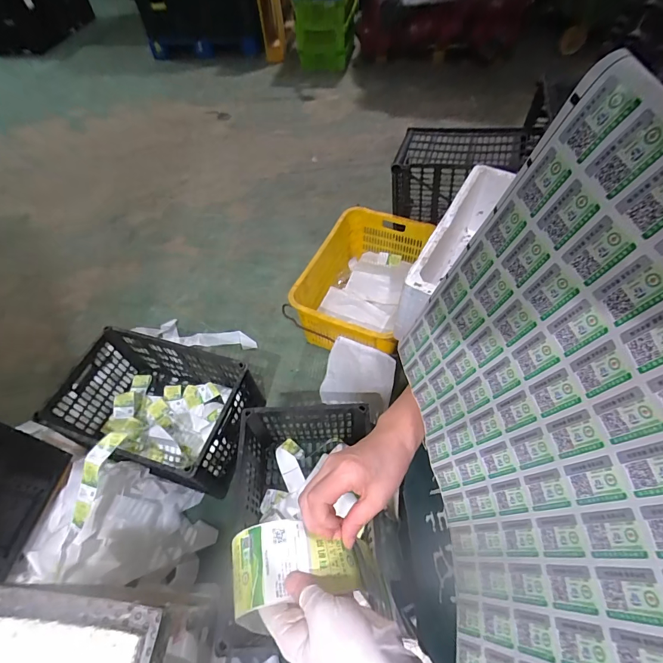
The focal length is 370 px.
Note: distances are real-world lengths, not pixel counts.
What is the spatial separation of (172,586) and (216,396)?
0.587m

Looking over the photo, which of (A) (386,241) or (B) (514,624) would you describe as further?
(A) (386,241)

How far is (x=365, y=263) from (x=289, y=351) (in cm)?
51.7

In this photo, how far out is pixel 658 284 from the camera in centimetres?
13.1

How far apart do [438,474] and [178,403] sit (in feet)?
4.212

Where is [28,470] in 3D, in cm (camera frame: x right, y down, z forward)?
(-83.7, 38.5, 102.3)

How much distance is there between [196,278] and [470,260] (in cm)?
172.9

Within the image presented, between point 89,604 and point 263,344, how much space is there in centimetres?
98.7

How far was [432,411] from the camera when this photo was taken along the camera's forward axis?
28.1 cm

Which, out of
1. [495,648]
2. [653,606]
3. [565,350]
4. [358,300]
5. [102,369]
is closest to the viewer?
[653,606]

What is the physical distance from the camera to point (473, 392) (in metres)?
0.236

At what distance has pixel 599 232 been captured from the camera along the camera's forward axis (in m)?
0.145

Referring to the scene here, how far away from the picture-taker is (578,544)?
0.164 m

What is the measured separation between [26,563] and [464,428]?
4.514 feet

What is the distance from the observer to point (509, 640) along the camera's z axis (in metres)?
0.188

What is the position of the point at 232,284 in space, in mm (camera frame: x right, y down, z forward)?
(-466, -221, 1748)

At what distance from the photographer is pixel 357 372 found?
4.163 ft

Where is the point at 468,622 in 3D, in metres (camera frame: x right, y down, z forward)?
(0.082, 0.174, 0.221)

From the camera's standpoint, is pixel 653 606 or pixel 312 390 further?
pixel 312 390

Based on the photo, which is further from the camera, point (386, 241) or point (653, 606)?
point (386, 241)

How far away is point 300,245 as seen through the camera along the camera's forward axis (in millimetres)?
1902

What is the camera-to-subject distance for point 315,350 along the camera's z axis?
1434mm

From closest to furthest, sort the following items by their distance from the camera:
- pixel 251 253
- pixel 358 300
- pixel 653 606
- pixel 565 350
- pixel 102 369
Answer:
pixel 653 606, pixel 565 350, pixel 102 369, pixel 358 300, pixel 251 253
